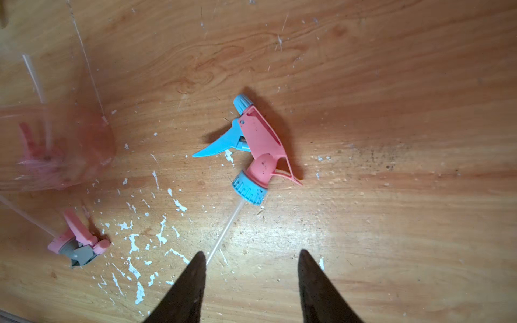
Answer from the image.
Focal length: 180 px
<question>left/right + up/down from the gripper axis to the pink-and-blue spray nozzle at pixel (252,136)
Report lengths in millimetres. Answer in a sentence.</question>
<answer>Lining the jaws up with the pink-and-blue spray nozzle at pixel (252,136) requires a translation of 2 millimeters to the left and 32 millimeters up.</answer>
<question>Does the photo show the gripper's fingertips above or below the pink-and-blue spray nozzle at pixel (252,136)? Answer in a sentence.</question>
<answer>In the photo, the gripper's fingertips are below the pink-and-blue spray nozzle at pixel (252,136).</answer>
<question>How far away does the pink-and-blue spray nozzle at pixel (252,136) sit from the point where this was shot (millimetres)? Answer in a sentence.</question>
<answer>The distance from the camera to the pink-and-blue spray nozzle at pixel (252,136) is 160 millimeters.</answer>
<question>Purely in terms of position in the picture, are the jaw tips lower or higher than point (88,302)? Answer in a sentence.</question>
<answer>The jaw tips are higher in the picture.</answer>
